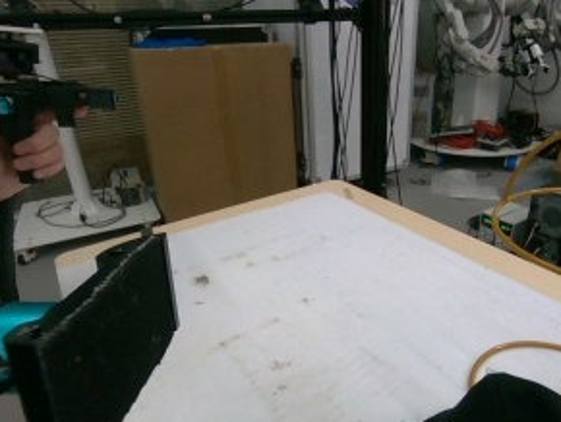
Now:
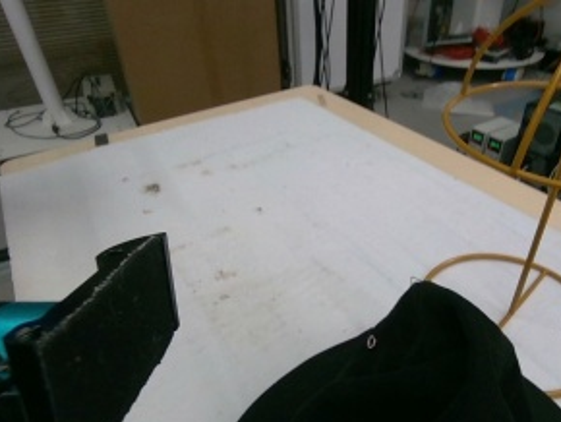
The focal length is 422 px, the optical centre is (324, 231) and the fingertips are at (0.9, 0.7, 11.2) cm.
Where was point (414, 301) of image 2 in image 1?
[492, 391]
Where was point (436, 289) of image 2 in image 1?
[513, 380]
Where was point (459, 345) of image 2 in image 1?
out of view
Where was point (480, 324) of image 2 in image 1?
out of view
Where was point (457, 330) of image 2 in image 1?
[550, 420]
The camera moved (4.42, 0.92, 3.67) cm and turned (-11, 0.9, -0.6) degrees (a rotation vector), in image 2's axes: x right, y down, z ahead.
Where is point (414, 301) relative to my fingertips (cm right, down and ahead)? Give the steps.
In image 1: (492, 391)
Lens distortion: small
Corrected for the turn = (492, 391) rotated by (11, -0.9, 0.6) degrees = (475, 305)
Disparity in x = 475 - 414 = 61 px
Pixels from centre = 475 - 324 = 151 px
Depth = (focal length × move right - pixels from centre × move ahead) / disparity = (422 × 4.42 - 151 × 3.67) / 61 = (1865.24 - 554.17) / 61 = 1311.07 / 61 = 21.5 cm
Right of the camera = (x - centre x) × depth / focal length = (414 - 324) × 21.5 / 422 = 4.6 cm
Down from the camera = (y - centre y) × depth / focal length = (301 - 231) × 21.5 / 422 = 3.6 cm
Offset = (right, down, depth) - fingertips = (4.6, 3.6, 21.5) - (0.9, 0.7, 11.2) = (3.7, 2.9, 10.3) cm
Between the fingers? no
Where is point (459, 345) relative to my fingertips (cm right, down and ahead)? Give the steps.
In image 1: out of view, so can't triangulate
Depth ≈ 15.6 cm
Right of the camera = (x - centre x) × depth / focal length = (459 - 324) × 15.6 / 422 = 5.0 cm
Down from the camera = (y - centre y) × depth / focal length = (345 - 231) × 15.6 / 422 = 4.2 cm
Offset = (right, down, depth) - fingertips = (5.0, 4.2, 15.6) - (0.9, 0.7, 11.2) = (4.1, 3.5, 4.4) cm
Between the fingers? no
